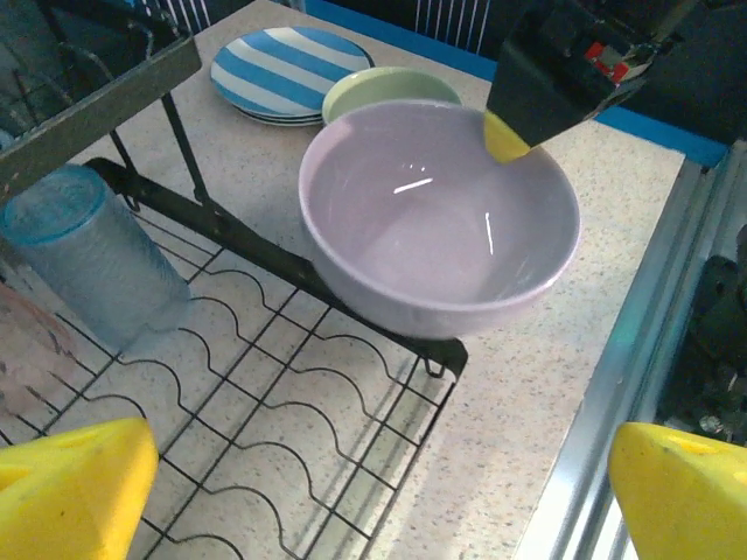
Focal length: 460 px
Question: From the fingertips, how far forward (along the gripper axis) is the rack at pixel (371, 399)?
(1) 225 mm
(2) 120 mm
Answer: 1

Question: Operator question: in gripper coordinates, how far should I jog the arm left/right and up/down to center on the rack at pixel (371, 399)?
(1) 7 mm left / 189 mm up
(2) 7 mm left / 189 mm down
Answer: 2

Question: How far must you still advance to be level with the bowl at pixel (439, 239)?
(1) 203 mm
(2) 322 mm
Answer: 1

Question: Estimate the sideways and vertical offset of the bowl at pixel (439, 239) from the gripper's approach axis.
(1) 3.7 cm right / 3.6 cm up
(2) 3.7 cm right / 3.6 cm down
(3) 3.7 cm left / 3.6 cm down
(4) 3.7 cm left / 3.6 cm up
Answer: 2

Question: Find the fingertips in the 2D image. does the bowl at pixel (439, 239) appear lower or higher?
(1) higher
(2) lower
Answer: 1

